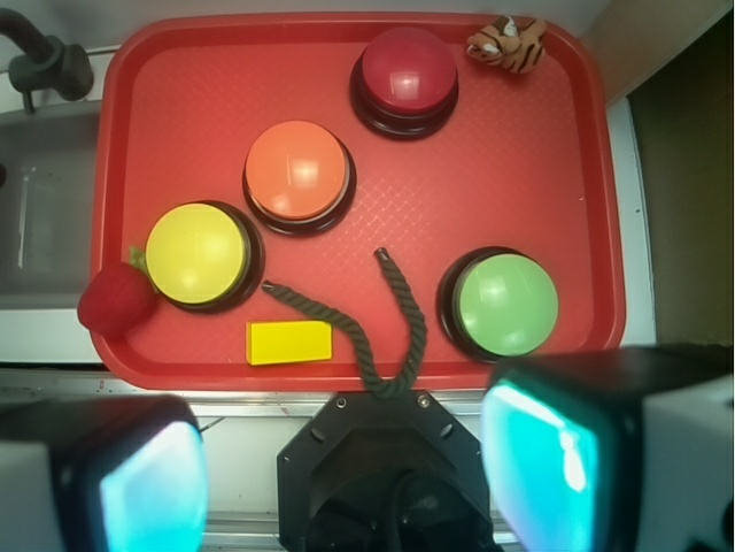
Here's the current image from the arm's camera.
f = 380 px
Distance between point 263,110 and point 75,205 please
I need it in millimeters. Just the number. 172
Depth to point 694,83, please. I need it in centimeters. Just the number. 24.6
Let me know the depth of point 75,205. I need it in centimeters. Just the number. 29.6
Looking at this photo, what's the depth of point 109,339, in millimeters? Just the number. 278
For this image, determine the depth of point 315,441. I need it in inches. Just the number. 10.3
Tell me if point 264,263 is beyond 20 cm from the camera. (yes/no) yes
